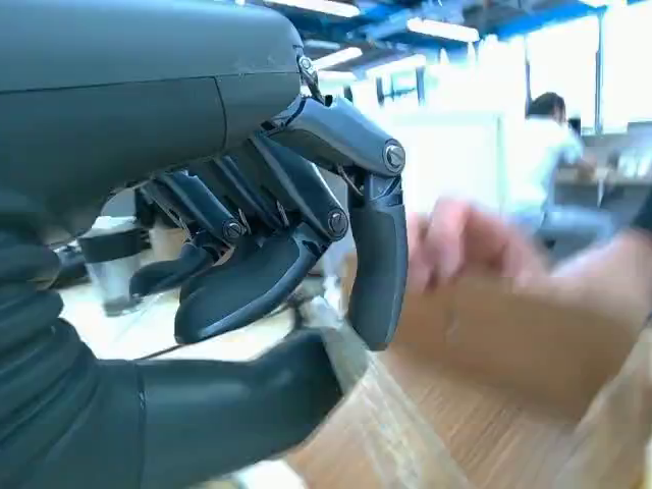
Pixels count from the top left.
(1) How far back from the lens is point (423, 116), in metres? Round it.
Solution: 0.5m
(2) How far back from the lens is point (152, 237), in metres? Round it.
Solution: 0.8m
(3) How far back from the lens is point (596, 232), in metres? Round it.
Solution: 2.1m
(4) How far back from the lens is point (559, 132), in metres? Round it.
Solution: 2.1m
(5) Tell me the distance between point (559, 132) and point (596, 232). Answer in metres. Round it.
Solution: 0.5m
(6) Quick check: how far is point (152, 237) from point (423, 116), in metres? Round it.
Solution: 0.5m
